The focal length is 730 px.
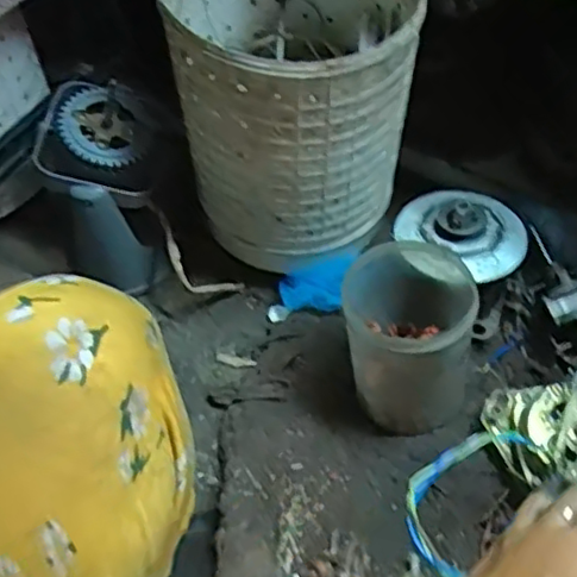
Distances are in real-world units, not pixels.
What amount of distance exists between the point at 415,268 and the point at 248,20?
0.361 m

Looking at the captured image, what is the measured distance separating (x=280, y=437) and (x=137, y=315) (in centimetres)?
46.7

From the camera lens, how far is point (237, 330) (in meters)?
0.937

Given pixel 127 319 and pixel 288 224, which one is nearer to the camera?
pixel 127 319

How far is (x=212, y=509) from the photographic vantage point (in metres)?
0.781

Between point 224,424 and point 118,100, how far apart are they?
390 millimetres

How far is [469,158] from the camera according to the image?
94.9 cm

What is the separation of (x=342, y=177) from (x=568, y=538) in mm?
472

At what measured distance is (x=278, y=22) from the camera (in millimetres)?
874

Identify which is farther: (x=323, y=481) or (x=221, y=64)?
(x=323, y=481)

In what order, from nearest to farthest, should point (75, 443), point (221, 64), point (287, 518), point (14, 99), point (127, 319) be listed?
point (75, 443) → point (127, 319) → point (221, 64) → point (287, 518) → point (14, 99)

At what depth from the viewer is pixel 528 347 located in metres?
0.887

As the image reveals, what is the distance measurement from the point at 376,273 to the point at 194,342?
263 millimetres

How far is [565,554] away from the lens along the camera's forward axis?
1.292 feet

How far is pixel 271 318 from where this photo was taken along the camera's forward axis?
93.7 centimetres

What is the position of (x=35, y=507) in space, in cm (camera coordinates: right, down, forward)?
(-11.0, 9.5, 33.6)

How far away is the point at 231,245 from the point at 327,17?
316 millimetres

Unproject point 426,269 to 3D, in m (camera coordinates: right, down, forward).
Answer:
(0.153, -0.021, 0.799)

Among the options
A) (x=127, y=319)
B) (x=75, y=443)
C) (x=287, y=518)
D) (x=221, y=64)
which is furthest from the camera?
(x=287, y=518)

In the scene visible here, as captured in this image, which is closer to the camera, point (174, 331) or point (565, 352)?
point (565, 352)

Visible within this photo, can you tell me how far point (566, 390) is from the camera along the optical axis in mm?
760

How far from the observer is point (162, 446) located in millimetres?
381

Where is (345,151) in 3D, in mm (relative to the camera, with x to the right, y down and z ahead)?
(59, -142, 746)
